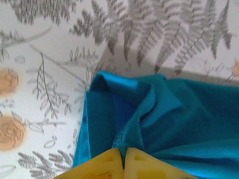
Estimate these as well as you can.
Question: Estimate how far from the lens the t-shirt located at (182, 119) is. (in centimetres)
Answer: 16.5 centimetres.

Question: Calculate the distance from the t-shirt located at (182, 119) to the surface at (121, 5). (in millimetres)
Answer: 113 millimetres.

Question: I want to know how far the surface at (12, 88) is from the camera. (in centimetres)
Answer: 14.4 centimetres.

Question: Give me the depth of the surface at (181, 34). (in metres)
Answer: 0.177 metres.

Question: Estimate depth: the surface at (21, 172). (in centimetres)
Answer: 14.8 centimetres.

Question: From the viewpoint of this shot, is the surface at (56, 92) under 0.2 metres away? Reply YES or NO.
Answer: YES.

